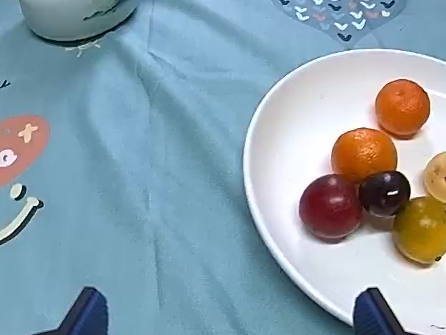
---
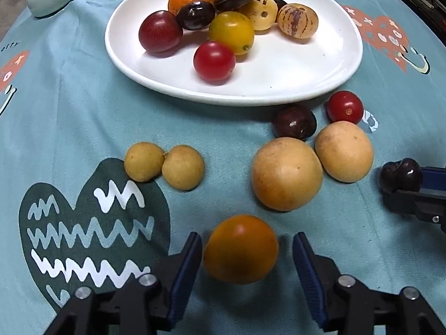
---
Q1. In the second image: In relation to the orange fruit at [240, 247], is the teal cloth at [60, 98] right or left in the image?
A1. left

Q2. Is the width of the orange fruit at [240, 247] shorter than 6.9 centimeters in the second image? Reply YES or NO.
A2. YES.

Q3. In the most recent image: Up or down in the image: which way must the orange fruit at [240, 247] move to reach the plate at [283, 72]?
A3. up

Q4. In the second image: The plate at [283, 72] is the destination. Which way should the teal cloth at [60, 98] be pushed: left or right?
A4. right

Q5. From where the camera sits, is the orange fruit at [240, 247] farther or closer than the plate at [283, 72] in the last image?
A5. closer

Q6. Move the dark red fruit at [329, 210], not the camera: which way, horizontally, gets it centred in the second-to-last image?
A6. left

